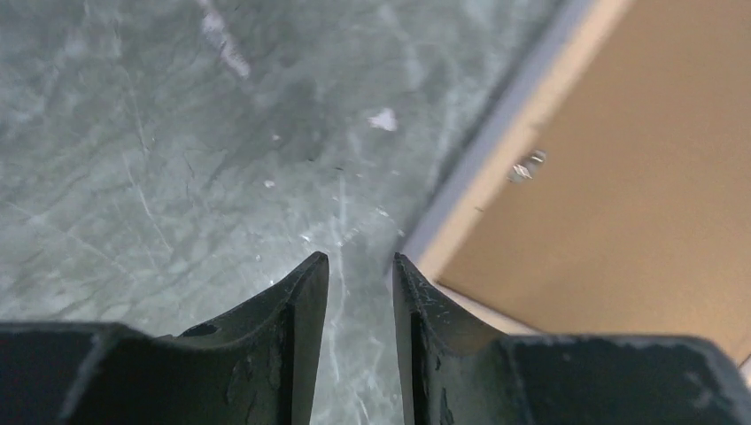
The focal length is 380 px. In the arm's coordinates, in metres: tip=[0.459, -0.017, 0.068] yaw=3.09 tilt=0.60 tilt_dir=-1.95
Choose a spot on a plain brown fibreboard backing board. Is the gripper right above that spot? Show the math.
Plain brown fibreboard backing board: pixel (603, 250)
Spot straight below the gripper: (341, 215)
Gap right in the picture ≈ 0.163 m
Gap up in the picture ≈ -0.031 m
Picture right, in the arm's axes = (cos(yaw), sin(yaw)) = (cos(3.09), sin(3.09)) = (-0.999, 0.052)
Picture up, in the arm's axes = (-sin(yaw), cos(yaw)) = (-0.052, -0.999)
Move = gap right × picture right + gap up × picture up = 0.163 × (-0.999, 0.052) + (-0.031) × (-0.052, -0.999) = (-0.161, 0.039) m
Goal = tip + move = (0.459, -0.017) + (-0.161, 0.039) = (0.298, 0.022) m
Distance to move = √((-0.161)² + 0.039²) = 0.166 m
Lined up (within 0.02 m)? 0.166 ≥ 0.02, so no
